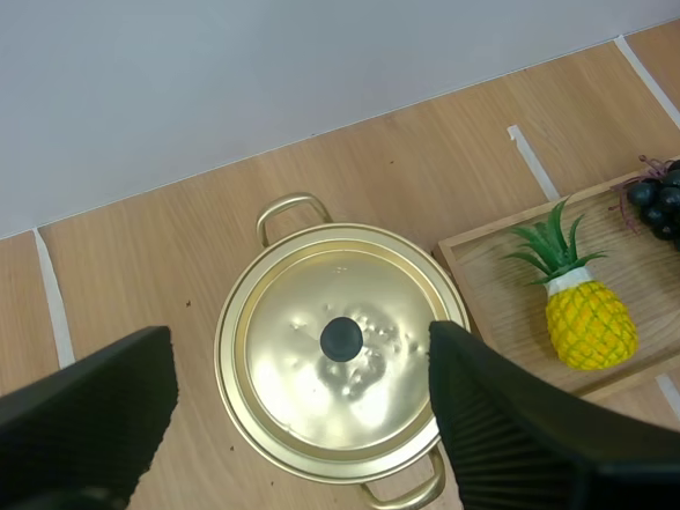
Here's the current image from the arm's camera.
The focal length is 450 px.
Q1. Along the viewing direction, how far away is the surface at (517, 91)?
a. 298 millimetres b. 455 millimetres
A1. b.

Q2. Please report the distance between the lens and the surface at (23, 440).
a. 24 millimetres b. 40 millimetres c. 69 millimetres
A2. c.

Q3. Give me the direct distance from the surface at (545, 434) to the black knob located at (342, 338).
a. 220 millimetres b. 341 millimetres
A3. a.

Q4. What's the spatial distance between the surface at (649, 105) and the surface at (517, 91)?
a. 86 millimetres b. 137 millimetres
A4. b.

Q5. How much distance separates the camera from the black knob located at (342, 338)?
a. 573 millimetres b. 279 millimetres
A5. b.

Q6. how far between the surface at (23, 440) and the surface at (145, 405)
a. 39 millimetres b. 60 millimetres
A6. a.

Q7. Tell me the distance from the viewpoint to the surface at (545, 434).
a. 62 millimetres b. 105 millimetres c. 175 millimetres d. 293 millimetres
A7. a.

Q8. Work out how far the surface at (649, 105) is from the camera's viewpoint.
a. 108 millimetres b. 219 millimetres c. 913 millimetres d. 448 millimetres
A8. d.

